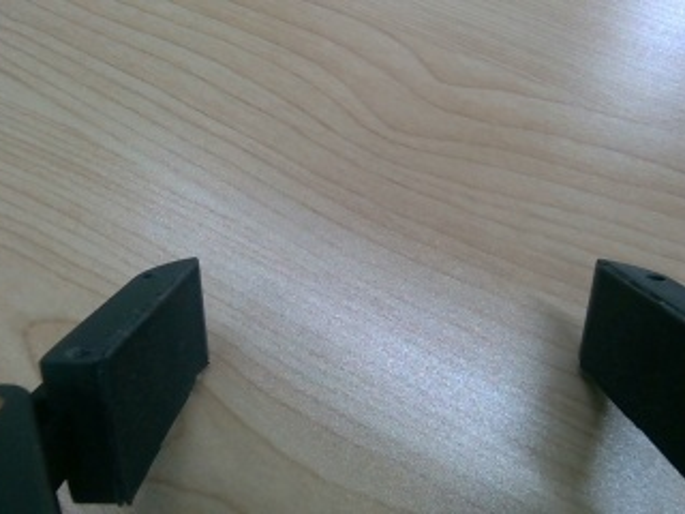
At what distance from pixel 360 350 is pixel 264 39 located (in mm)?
108

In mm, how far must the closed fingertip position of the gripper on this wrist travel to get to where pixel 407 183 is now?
29

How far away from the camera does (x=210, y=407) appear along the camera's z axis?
9.7 cm

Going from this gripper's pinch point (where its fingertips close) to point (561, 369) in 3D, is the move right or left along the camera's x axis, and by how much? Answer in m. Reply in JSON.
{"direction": "right", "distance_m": 0.036}

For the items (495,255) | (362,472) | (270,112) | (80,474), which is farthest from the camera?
(270,112)

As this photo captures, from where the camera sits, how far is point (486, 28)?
0.152m

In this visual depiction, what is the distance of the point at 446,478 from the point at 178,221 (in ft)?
0.281

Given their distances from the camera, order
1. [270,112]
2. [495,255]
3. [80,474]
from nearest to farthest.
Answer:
1. [80,474]
2. [495,255]
3. [270,112]

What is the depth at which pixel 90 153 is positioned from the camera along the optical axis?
0.130 metres

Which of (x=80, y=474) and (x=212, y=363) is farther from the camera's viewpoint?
(x=212, y=363)

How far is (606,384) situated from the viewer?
85mm

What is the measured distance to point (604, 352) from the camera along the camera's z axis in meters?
0.081

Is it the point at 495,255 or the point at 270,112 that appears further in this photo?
the point at 270,112

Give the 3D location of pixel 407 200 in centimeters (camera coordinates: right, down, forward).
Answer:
(1.7, -1.5, 12.0)

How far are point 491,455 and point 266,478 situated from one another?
0.145ft

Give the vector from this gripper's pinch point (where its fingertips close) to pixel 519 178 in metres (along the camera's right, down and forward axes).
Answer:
(0.036, -0.027, 0.011)

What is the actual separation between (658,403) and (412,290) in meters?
0.052

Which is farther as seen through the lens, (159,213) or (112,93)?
(112,93)

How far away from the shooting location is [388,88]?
0.459 feet

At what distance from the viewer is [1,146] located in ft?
0.432

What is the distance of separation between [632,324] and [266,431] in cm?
7.0

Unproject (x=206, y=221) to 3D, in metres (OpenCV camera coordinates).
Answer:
(-0.034, -0.009, 0.118)

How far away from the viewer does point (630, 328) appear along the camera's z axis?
0.075 metres

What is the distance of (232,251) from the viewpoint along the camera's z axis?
0.114 meters

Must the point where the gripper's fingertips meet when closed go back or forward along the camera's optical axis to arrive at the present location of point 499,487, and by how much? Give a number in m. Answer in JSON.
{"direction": "back", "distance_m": 0.024}

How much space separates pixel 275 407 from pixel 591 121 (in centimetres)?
11.7

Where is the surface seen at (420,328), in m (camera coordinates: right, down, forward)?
(0.018, 0.016, 0.104)
